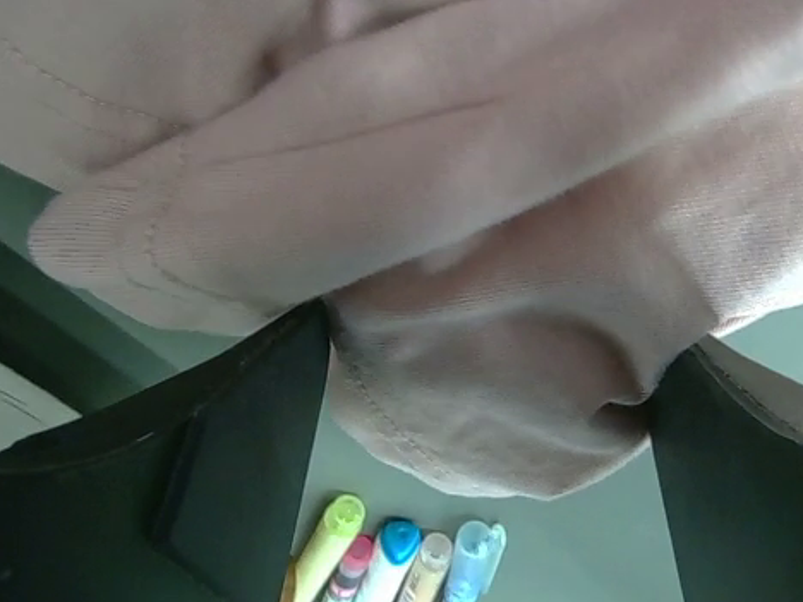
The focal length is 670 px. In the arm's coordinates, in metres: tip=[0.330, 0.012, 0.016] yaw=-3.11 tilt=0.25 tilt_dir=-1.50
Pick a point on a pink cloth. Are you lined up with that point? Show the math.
Pink cloth: at (572, 96)
Spot straight below the gripper: (479, 320)
Error right in the picture: about 0.013 m
Error up in the picture: about 0.065 m
Picture right, in the arm's axes = (cos(yaw), sin(yaw)) = (cos(-3.11), sin(-3.11)) = (-1.000, -0.032)
Picture up, in the arm's axes = (-sin(yaw), cos(yaw)) = (0.032, -1.000)
Move = error right * picture right + error up * picture up = 0.013 * (-1.000, -0.032) + 0.065 * (0.032, -1.000) = (-0.011, -0.065) m
Target = tip + move = (0.330, 0.012) + (-0.011, -0.065) = (0.319, -0.053) m
Length of the move = sqrt((-0.011)^2 + (-0.065)^2) = 0.066 m
Lined up (within 0.02 m)? 0.066 >= 0.02, so no
